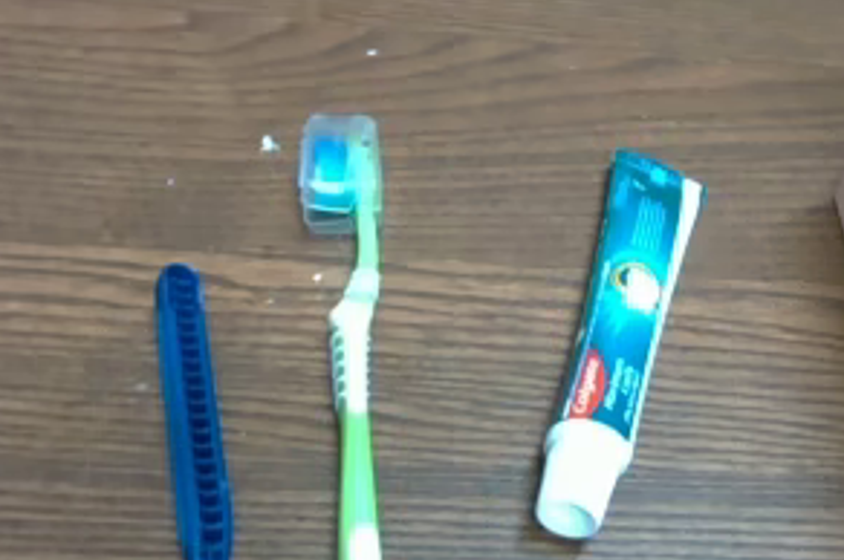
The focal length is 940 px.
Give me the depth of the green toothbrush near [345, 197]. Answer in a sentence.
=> The green toothbrush near [345, 197] sits 0.278 metres from the camera.
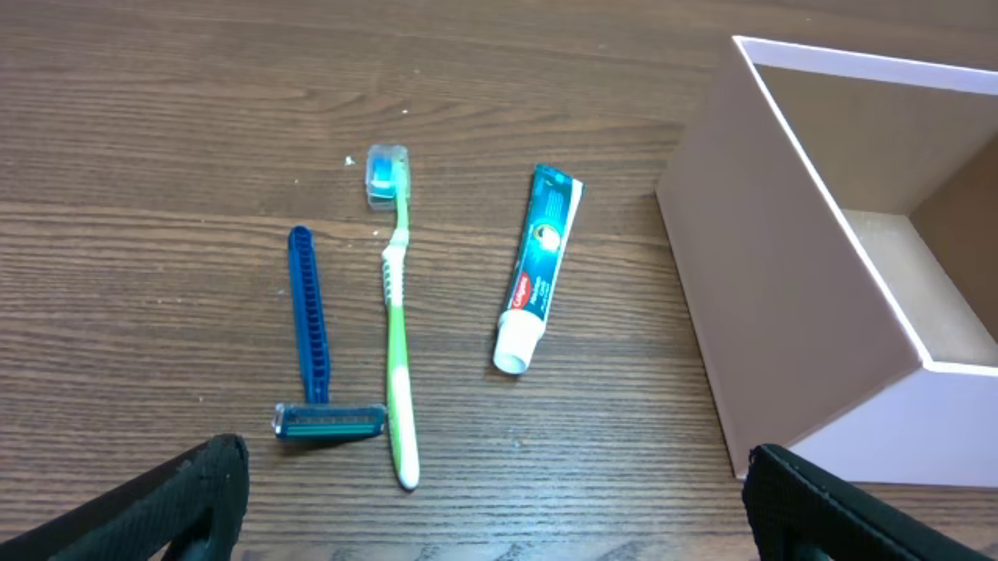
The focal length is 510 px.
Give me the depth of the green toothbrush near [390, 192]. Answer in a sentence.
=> The green toothbrush near [390, 192] sits 0.279 metres from the camera.
